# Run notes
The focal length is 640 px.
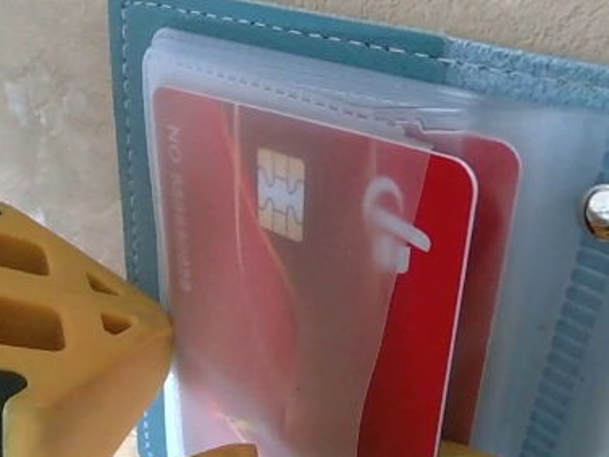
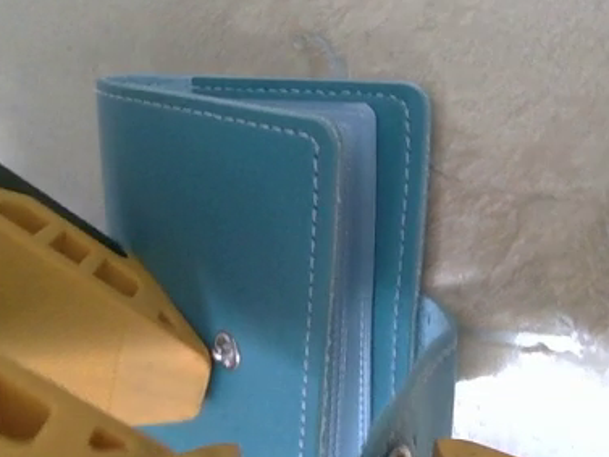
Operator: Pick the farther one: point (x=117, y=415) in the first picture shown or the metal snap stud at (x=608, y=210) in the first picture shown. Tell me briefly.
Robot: Point (x=117, y=415) in the first picture shown is further.
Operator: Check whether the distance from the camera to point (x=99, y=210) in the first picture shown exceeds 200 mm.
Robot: No
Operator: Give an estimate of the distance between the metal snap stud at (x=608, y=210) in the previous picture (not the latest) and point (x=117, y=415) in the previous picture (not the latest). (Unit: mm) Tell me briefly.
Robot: roughly 77 mm
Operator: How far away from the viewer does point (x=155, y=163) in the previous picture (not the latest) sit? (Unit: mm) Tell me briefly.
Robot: About 101 mm from the camera.
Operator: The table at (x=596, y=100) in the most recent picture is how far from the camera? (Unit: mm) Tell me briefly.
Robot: 103 mm or so.
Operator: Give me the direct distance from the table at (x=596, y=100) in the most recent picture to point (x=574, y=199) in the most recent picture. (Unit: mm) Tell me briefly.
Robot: That's roughly 17 mm.
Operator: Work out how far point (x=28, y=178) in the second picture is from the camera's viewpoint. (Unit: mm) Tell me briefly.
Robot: I'd say 192 mm.
